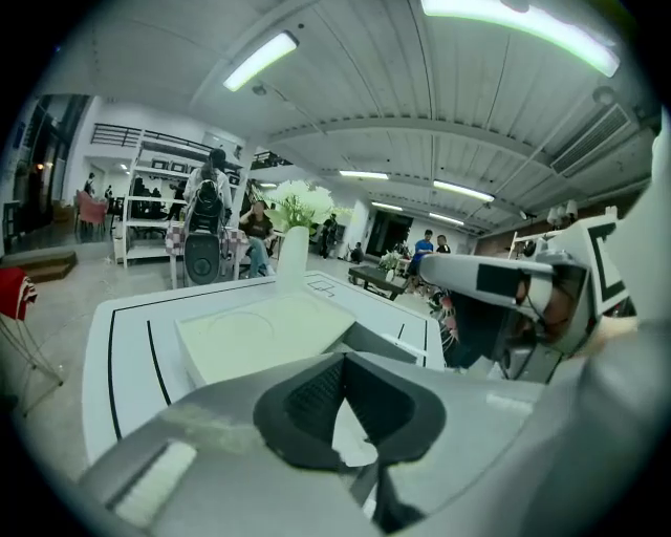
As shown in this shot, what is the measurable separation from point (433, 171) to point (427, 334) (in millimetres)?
3547

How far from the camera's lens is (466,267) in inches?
3.83

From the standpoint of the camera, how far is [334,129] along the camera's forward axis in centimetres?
205.3

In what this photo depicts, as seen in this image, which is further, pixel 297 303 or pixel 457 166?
pixel 457 166

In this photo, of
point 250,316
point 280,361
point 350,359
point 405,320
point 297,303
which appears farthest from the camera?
point 405,320

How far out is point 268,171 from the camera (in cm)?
389.9

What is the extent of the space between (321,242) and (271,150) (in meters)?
2.610

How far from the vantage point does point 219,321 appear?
0.548 ft

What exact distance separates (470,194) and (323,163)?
134.41 inches

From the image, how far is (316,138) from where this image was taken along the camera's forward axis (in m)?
2.567

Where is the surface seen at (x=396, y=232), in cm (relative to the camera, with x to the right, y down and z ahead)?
(172.1, -117.8, 444.3)

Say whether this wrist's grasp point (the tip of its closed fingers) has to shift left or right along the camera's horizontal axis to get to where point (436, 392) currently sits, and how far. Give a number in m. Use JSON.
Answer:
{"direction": "right", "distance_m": 0.033}

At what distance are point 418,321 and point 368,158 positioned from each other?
11.868 ft

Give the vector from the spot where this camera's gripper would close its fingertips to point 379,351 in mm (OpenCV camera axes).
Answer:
(62, 85, 143)

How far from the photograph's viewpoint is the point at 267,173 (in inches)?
153.88

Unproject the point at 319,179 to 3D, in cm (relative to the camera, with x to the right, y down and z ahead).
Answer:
(-55.8, -267.7, 418.7)

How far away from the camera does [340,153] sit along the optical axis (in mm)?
2982

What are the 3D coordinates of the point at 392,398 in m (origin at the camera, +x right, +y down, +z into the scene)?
(0.026, 0.061, 0.062)

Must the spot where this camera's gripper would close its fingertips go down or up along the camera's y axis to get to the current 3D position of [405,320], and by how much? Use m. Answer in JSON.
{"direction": "down", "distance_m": 0.104}

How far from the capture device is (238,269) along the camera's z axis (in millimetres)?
1727

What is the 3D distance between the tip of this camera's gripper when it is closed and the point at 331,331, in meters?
0.124

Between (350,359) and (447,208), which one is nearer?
(350,359)

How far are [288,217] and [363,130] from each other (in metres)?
2.575

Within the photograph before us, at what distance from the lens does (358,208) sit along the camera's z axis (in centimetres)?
434.5

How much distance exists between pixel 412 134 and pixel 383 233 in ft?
9.510

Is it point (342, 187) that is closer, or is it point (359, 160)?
point (359, 160)

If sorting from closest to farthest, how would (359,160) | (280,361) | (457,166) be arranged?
(280,361)
(457,166)
(359,160)
